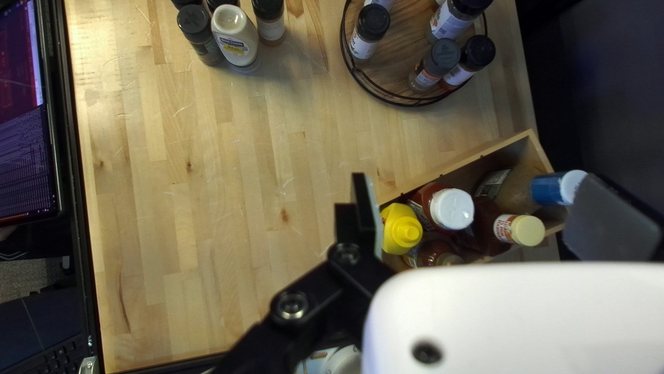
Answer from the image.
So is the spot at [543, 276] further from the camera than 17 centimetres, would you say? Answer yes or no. No.
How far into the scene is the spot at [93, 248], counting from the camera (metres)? 0.567 metres.
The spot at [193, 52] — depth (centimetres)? 59.8 centimetres.
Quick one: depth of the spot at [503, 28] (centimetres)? 64.8 centimetres.
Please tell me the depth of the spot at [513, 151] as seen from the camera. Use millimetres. 545 millimetres.
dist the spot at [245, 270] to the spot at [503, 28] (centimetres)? 61.3 centimetres.
